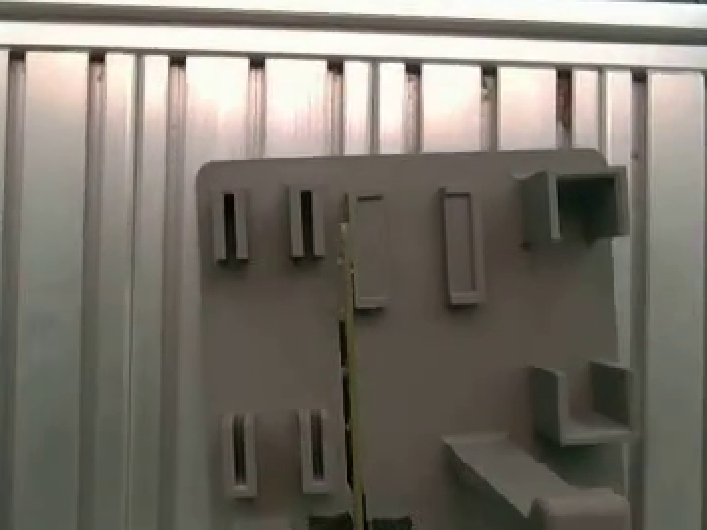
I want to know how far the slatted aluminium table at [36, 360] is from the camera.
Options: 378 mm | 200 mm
378 mm

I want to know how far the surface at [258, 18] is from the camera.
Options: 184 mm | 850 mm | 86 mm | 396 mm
396 mm

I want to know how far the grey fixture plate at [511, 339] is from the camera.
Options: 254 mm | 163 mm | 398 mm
398 mm

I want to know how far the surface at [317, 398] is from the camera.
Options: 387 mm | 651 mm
387 mm

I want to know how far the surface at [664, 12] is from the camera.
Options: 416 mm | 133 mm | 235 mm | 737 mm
416 mm

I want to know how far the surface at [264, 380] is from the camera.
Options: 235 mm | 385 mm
385 mm

